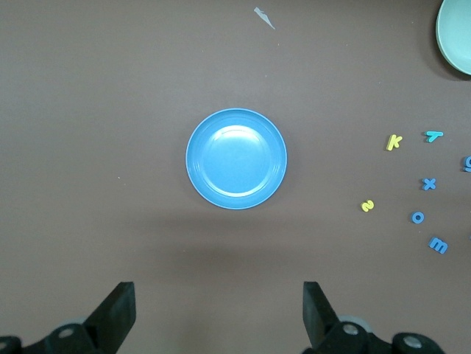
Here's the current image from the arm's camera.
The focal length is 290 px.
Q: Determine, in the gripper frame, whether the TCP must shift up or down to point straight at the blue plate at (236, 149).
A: up
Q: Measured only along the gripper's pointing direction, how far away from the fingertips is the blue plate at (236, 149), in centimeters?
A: 41.8 cm
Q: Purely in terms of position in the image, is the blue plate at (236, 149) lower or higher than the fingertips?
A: higher
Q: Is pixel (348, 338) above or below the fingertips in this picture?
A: below
